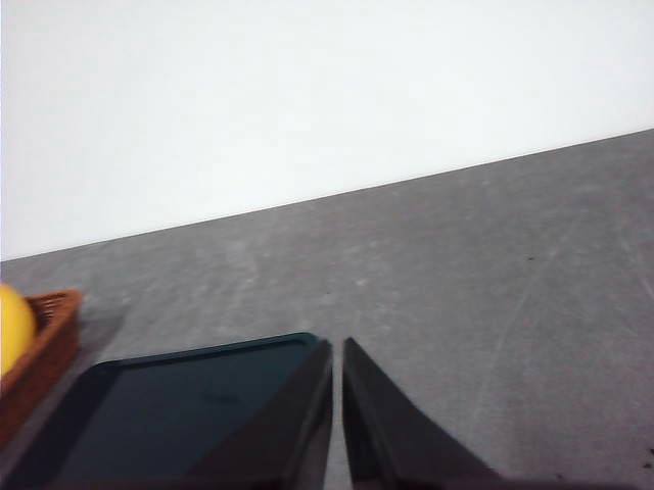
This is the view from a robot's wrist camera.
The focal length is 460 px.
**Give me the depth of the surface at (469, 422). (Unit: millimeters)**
It's roughly 337 mm from the lens.

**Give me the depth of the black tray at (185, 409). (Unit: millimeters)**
It's roughly 414 mm from the lens.

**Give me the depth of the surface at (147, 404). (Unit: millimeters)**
It's roughly 434 mm from the lens.

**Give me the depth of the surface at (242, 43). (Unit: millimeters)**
It's roughly 655 mm from the lens.

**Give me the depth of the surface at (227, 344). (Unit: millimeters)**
It's roughly 486 mm from the lens.

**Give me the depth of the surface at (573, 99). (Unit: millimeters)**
It's roughly 661 mm from the lens.

